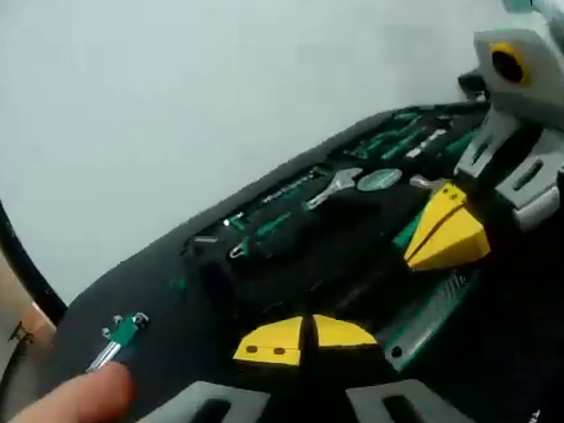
more distant: the open black toolbox @ column 272, row 258 or the silver wrench @ column 331, row 188 = The silver wrench
line length the silver wrench @ column 331, row 188 to the open black toolbox @ column 272, row 258 = 0.133 m
distance camera to the point at column 347, row 110 = 0.777 m
the white wall @ column 211, row 55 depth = 0.579 m
distance from the point at column 448, row 23 to the white wall @ column 211, row 55 = 1.290 m
